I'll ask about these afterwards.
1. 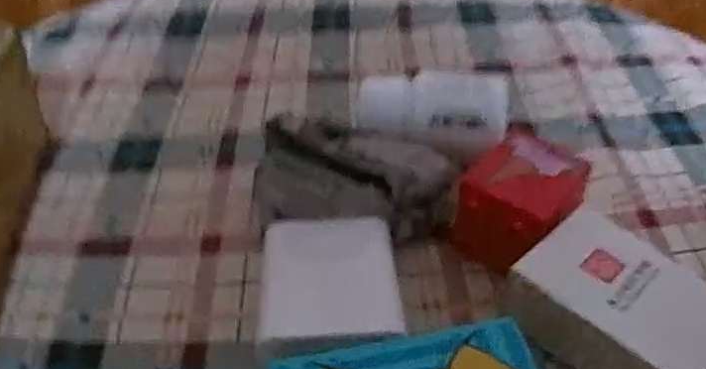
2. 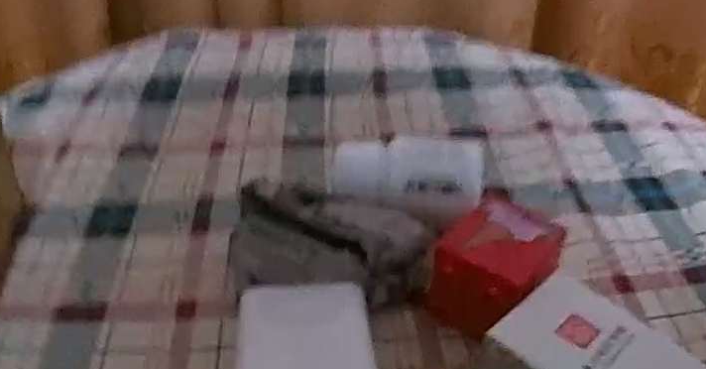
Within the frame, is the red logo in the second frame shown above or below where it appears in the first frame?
Below.
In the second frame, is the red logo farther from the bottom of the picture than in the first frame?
No.
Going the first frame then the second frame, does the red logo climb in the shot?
No.
